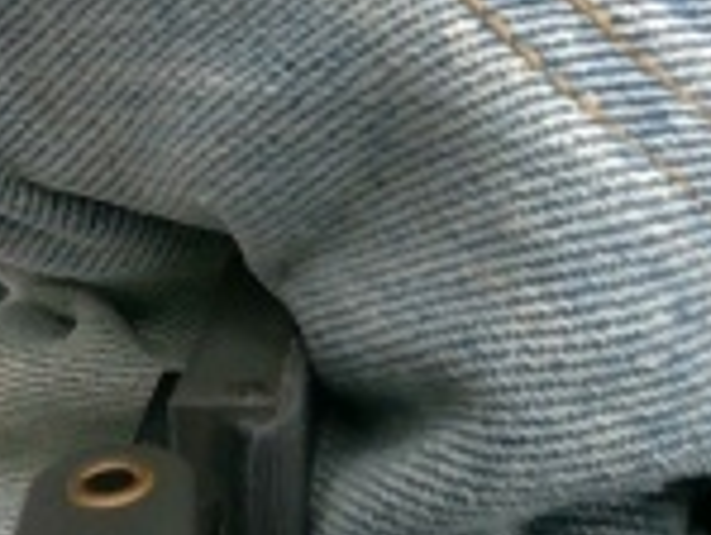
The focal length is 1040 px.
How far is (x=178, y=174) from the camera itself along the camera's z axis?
75 millimetres

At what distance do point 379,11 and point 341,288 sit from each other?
0.063 feet

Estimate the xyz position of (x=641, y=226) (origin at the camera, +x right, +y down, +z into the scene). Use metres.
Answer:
(0.019, -0.003, 0.067)

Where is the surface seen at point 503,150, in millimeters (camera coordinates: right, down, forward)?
(10, -8, 66)

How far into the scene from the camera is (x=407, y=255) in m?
0.07

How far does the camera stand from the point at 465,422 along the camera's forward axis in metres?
0.07

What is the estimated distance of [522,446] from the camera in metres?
0.07

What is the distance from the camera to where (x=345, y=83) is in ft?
0.22

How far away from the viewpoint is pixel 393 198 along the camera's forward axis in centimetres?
7.0

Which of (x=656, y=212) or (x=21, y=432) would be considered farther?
(x=21, y=432)

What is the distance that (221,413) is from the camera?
0.224 ft

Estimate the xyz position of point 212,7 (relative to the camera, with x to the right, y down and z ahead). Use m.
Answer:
(-0.010, -0.018, 0.070)

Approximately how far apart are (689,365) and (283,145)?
0.03 metres

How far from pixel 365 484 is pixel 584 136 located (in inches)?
1.11

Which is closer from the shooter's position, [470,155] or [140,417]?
[470,155]

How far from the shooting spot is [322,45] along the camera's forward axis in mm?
68

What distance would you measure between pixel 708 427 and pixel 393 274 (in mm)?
23

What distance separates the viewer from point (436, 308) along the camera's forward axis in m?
0.07
